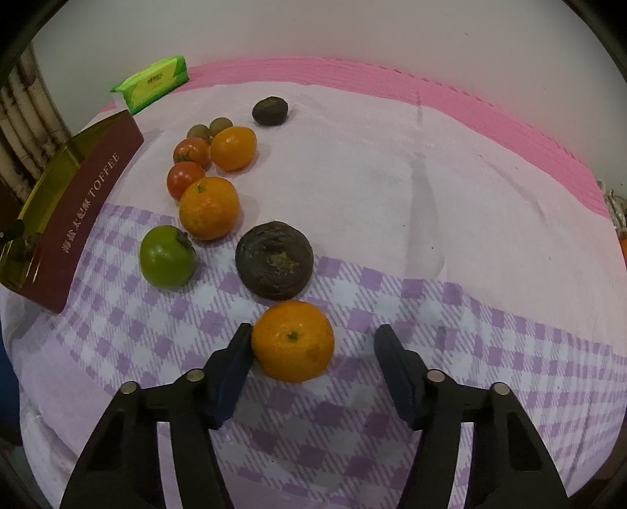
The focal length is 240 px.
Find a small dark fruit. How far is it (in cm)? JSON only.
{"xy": [273, 255], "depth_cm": 11.7}
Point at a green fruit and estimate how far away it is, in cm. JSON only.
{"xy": [166, 249], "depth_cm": 11.2}
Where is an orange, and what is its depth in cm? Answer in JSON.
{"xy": [292, 336], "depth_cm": 9.6}
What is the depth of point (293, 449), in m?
0.097
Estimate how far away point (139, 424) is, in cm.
4.9
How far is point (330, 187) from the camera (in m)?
0.167
